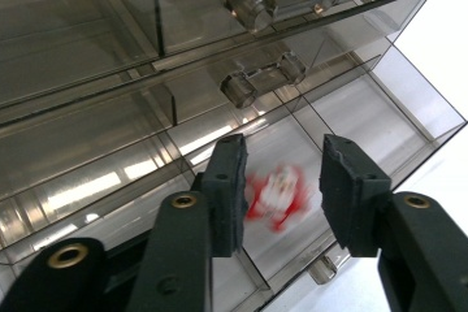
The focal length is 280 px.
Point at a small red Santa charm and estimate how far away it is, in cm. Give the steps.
Location: (280, 191)
Edges: (277, 168), (277, 230)
Span in the image = 230 - 168 = 62 px
Actual span ≈ 3.2 cm
Distance from the camera = focal length · actual span / span in the image = 280 · 3.2 / 62 = 14.5 cm
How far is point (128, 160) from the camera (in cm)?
13.2
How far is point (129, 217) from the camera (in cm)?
12.1
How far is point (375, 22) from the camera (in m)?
0.136
